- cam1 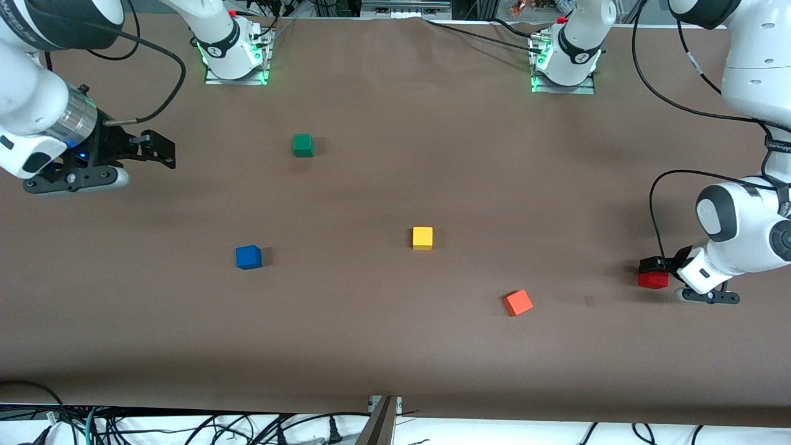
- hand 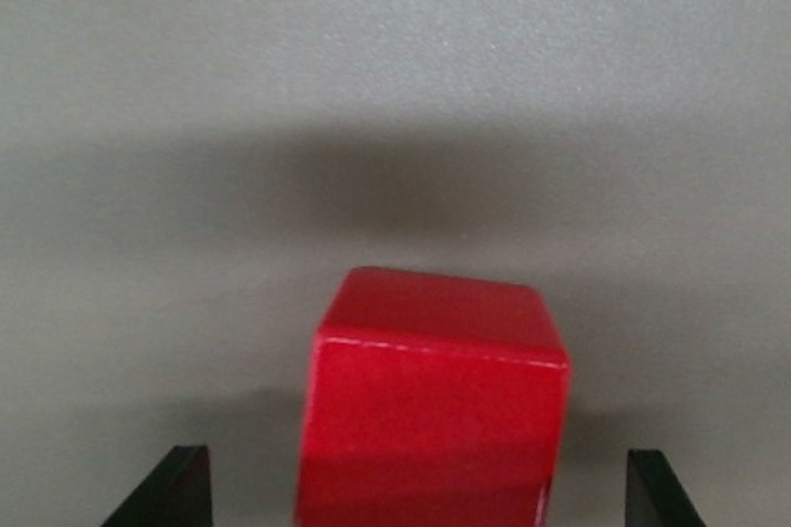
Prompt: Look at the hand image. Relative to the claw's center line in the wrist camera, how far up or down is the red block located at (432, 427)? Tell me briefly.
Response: A correction of 20 mm up.

